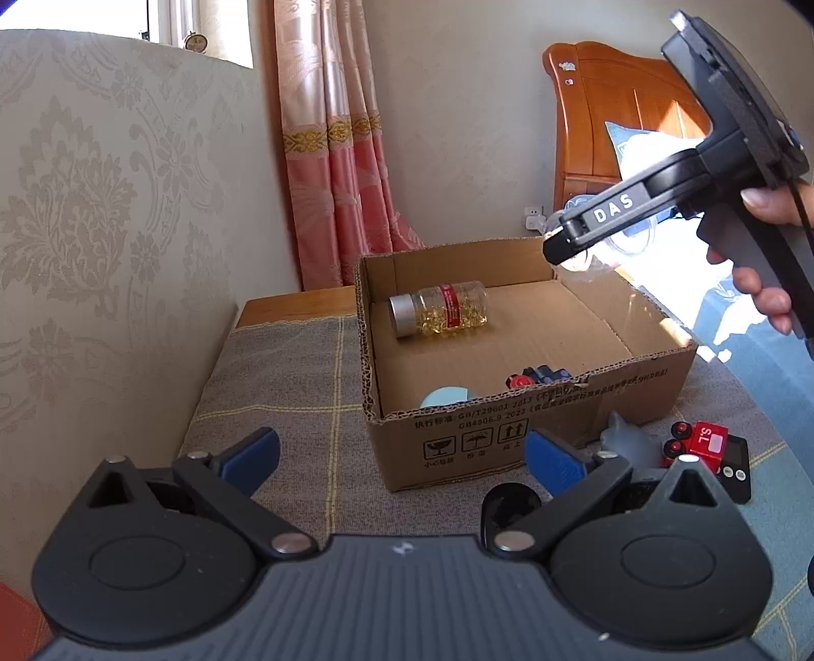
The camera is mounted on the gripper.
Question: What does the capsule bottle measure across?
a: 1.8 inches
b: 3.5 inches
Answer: a

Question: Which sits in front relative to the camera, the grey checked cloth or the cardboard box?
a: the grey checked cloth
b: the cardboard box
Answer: b

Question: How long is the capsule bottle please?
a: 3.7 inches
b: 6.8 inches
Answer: a

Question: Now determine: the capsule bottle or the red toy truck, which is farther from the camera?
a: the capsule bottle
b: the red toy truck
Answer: a

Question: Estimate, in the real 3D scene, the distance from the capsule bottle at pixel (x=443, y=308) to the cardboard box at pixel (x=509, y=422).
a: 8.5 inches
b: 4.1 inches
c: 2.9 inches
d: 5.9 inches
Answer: d

